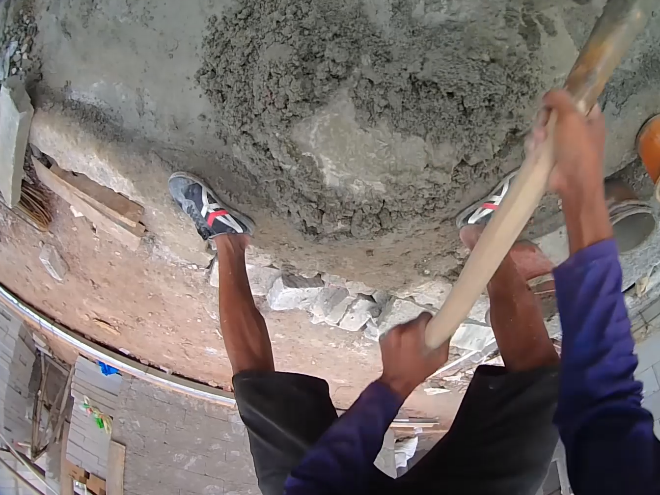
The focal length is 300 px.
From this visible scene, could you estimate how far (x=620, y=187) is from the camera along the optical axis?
0.655 m

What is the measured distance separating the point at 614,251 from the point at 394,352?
29.7 centimetres

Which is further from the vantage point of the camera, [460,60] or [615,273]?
[460,60]

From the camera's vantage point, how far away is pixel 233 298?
0.621m

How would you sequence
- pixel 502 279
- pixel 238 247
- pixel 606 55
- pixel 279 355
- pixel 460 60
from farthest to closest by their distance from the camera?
pixel 279 355, pixel 238 247, pixel 502 279, pixel 460 60, pixel 606 55

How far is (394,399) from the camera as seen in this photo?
372 millimetres

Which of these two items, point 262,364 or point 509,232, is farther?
point 262,364

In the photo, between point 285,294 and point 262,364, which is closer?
point 262,364

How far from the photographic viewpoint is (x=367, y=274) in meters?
0.976

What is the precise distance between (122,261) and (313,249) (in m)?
1.121

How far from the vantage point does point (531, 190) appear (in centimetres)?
25.9

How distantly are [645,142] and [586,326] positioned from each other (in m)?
0.678

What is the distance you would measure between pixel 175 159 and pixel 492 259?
2.533ft

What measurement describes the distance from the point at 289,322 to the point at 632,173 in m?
1.727

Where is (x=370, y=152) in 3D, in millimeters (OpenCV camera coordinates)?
(83, -202, 621)

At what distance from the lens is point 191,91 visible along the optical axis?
0.644m

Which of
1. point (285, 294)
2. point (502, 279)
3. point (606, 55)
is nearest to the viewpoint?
point (606, 55)

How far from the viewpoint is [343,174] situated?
0.674 metres

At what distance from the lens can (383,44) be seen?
497mm

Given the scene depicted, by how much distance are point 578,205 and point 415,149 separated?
1.374 ft

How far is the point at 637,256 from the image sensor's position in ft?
2.179

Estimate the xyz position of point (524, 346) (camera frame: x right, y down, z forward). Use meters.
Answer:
(0.323, 0.173, 0.417)

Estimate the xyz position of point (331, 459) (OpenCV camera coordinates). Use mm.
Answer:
(-11, 268, 316)
